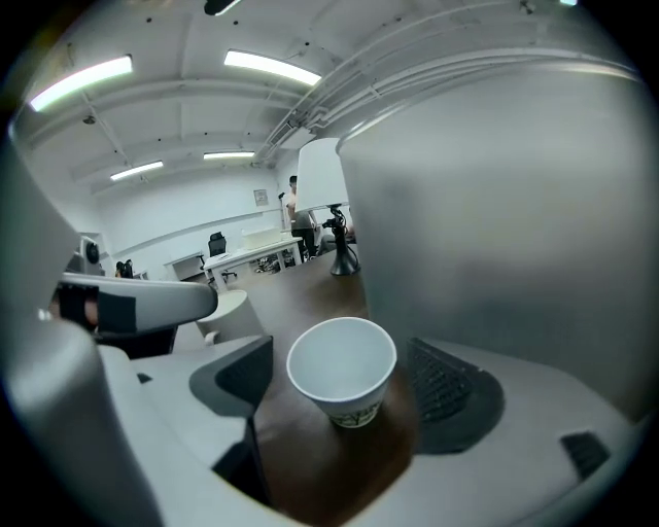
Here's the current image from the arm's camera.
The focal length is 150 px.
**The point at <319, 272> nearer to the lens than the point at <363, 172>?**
no

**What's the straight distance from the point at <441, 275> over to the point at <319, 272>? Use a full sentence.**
The distance of the point at <441, 275> from the point at <319, 272> is about 44 cm.

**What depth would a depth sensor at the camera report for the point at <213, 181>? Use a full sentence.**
The distance from the camera to the point at <213, 181> is 349 cm.

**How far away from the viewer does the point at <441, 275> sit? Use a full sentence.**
Seen from the camera, the point at <441, 275> lies at a depth of 8 cm.

